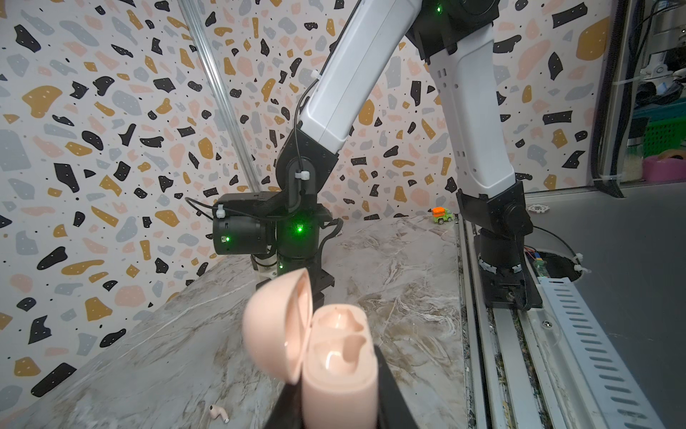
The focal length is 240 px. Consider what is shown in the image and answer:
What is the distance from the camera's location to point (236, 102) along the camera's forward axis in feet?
2.822

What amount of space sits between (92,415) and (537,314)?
26.96 inches

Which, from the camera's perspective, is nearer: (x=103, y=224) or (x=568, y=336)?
(x=568, y=336)

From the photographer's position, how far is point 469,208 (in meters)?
0.389

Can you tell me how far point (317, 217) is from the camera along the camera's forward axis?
0.989 feet

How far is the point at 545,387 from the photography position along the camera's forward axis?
0.255 meters

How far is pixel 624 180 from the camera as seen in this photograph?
541mm

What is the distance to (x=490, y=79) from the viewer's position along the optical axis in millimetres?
294

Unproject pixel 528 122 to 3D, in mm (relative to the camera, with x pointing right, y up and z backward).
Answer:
(464, 238, -585)

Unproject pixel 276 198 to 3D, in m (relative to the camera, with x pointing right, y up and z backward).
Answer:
(-0.073, 0.031, -0.288)

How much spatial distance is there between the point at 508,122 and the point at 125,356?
0.993 m

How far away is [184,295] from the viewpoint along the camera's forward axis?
0.652 metres

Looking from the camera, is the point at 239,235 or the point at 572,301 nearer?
the point at 239,235

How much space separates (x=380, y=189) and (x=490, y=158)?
476 mm

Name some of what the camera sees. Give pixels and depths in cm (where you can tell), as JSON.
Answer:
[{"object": "pink case", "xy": [336, 356]}, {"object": "pale earbud", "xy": [219, 412], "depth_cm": 32.4}]

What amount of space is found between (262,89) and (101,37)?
0.389 m

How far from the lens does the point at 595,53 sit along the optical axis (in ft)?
1.647

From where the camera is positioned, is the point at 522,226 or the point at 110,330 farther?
the point at 110,330
